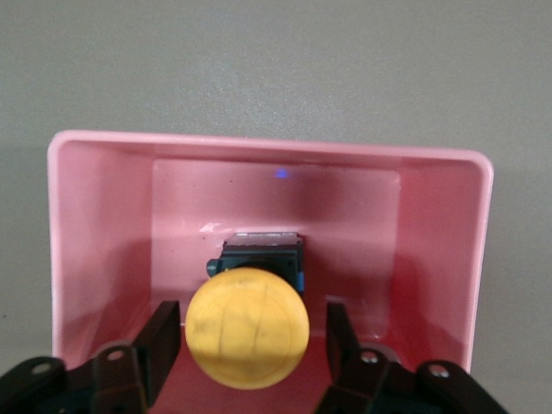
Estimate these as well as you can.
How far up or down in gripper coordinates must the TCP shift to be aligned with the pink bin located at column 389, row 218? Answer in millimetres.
The up/down move of the end effector in its own frame that lines it up with the pink bin located at column 389, row 218 is 41 mm up.
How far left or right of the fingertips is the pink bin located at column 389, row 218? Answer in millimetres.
67 mm right to line up with the pink bin located at column 389, row 218.
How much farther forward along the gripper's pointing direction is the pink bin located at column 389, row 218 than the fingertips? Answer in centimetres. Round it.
The pink bin located at column 389, row 218 is 3 cm ahead.
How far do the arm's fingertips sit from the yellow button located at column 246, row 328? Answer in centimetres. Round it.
About 6 cm.
